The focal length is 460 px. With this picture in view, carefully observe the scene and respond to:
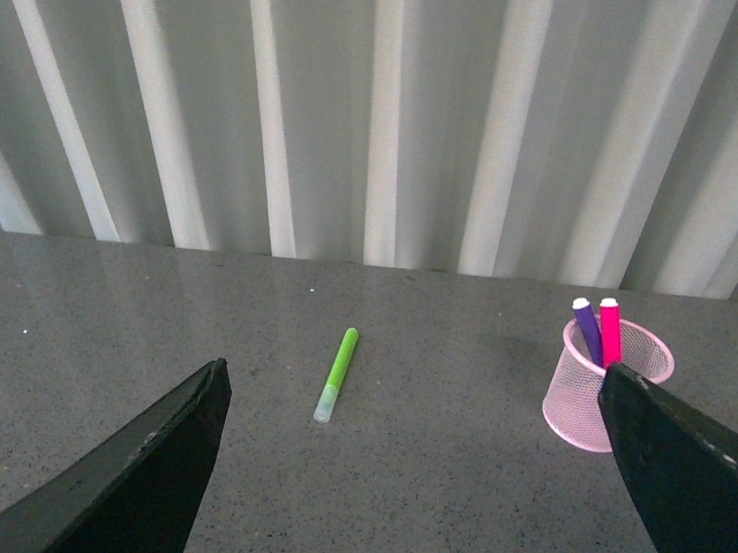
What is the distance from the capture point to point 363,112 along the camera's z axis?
23.53 inches

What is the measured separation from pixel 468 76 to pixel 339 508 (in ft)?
1.655

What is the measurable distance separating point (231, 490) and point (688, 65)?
63.8cm

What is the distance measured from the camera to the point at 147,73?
564 millimetres

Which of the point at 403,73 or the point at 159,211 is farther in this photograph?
the point at 159,211

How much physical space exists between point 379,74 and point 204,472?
551mm

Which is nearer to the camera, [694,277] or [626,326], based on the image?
[626,326]

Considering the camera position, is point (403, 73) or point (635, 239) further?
point (635, 239)

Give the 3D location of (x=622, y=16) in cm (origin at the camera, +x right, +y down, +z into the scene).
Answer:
(28.8, -30.4, 51.8)

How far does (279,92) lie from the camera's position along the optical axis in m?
0.560

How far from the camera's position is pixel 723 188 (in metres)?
0.593

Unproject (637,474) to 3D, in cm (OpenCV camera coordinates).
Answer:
(5.1, 3.7, 8.7)

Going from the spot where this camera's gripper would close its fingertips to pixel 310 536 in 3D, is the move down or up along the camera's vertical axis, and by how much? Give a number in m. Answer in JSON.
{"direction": "down", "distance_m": 0.168}

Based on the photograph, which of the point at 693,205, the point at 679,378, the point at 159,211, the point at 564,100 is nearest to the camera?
the point at 679,378

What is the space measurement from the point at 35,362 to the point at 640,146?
742mm

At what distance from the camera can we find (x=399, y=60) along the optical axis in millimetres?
527

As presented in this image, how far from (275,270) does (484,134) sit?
13.77 inches

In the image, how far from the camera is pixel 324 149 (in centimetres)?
63.5

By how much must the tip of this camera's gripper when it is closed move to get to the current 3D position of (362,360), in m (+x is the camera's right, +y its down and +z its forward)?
(-0.016, 0.065, 0.416)

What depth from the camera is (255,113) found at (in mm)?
620

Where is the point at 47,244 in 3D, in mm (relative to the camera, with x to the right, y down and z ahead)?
(-511, -61, 726)

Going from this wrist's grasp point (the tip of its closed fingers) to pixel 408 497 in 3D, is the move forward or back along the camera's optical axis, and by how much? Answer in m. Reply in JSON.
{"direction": "forward", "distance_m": 0.272}

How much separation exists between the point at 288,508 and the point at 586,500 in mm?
243

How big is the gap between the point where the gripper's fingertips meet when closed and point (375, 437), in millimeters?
345

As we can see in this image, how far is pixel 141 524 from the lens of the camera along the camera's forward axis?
0.225 ft

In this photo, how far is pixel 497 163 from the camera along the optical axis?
600 mm

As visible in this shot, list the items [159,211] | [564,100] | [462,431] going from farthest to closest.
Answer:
[159,211] > [564,100] > [462,431]
